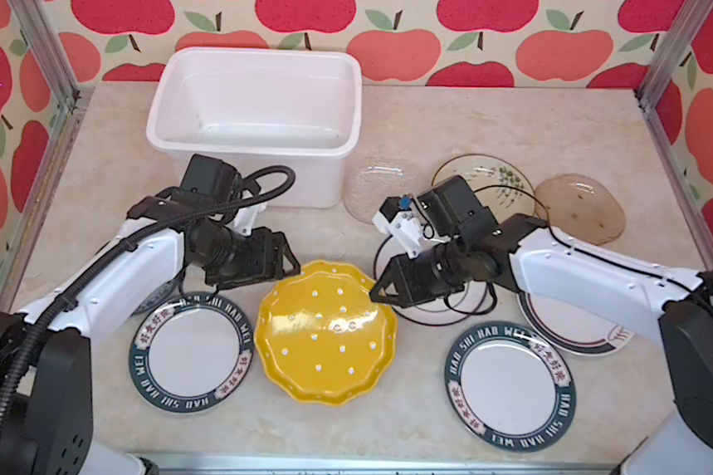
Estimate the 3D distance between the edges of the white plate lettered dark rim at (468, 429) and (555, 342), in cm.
18.0
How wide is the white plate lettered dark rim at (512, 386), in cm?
18.4
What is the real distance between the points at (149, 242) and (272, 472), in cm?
42.5
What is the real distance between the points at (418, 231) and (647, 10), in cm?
66.2
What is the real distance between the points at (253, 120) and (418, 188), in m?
0.34
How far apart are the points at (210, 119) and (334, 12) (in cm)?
31.0
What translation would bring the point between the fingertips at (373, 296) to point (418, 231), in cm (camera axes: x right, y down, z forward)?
5.7, -10.1, -4.9
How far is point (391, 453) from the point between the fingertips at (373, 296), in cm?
20.4
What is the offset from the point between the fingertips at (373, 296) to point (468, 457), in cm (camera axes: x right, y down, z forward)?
12.1, 19.8, -6.4
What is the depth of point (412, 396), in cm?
85.6
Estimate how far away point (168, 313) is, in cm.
91.7
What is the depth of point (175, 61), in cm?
104.1
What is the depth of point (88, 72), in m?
1.23
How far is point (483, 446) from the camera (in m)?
0.81
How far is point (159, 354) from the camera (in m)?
0.89
